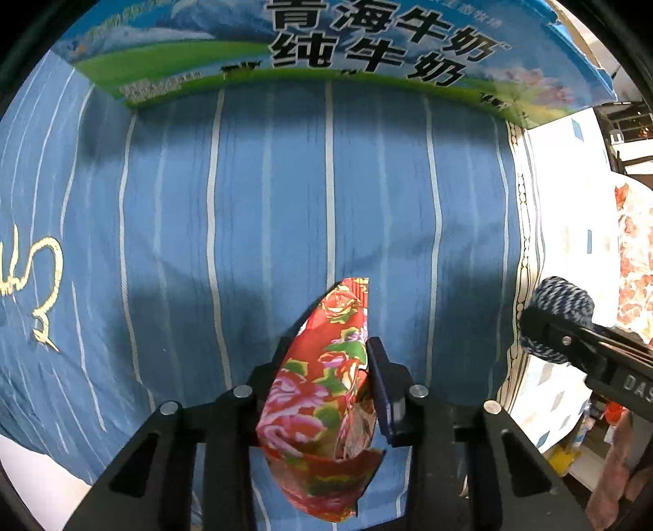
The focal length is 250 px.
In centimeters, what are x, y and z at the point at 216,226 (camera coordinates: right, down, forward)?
(-4.8, -2.2, 9.9)

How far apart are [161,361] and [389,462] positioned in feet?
0.498

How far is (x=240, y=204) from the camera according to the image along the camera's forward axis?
3.93 inches

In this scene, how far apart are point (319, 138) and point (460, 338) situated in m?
0.127

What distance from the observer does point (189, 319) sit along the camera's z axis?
102 millimetres

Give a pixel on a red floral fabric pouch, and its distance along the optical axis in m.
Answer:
(326, 391), 0.074 m

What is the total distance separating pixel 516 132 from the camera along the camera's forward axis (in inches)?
4.72

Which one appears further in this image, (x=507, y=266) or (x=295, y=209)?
(x=507, y=266)

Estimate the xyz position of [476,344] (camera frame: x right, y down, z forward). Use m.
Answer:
(0.088, 0.041, 0.127)

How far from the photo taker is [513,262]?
126mm

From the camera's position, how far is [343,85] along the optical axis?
3.92 inches

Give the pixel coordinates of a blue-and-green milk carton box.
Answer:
(367,48)

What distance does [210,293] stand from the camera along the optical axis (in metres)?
0.102

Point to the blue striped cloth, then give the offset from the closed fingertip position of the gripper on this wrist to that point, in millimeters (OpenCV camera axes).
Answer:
(265, 213), offset (-26, -62, -29)

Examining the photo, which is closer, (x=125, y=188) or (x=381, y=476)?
(x=125, y=188)

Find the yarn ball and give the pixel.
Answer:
[563,302]

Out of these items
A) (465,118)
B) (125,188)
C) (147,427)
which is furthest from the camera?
(465,118)

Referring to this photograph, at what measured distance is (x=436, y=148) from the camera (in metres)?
0.109

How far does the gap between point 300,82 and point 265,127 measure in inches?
1.28

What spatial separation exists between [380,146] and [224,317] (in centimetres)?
10.6

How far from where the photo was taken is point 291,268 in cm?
10.6
